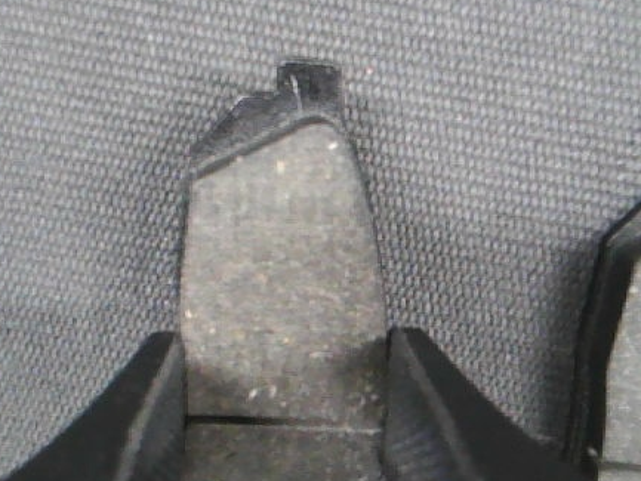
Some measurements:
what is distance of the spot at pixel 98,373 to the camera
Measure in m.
0.160 m

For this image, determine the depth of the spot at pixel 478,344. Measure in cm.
15.7 cm

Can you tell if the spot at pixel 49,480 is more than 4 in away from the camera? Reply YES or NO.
NO

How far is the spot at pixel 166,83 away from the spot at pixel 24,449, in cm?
8.9 cm

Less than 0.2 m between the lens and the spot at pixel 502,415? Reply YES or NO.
YES

